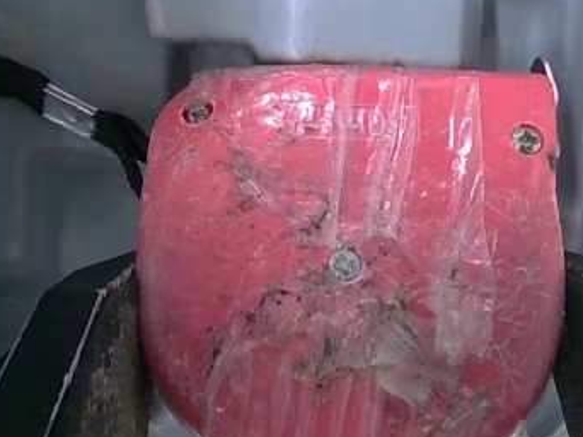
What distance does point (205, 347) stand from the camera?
0.081 m

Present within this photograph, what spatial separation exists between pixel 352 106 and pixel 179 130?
0.022m

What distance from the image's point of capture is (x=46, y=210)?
0.355ft

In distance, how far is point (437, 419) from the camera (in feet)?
0.265

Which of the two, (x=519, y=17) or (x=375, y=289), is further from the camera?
(x=519, y=17)

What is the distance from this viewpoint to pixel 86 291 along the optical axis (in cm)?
7.7

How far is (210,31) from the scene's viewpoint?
0.098m

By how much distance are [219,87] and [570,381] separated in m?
0.060

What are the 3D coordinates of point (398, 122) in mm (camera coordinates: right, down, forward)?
(13, -12, 84)

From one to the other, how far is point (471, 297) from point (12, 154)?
0.236 ft

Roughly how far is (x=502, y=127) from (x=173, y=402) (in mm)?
54

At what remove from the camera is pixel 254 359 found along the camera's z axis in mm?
81

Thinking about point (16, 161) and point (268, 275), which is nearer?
point (268, 275)

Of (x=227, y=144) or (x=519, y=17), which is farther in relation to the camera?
(x=519, y=17)

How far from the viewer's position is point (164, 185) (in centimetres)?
8.4

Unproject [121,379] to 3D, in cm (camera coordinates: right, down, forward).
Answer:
(-2.0, 1.9, 7.7)

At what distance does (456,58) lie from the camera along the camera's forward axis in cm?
10.2

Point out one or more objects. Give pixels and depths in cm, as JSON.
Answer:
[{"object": "red tape measure", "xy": [352, 314], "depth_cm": 8.0}]
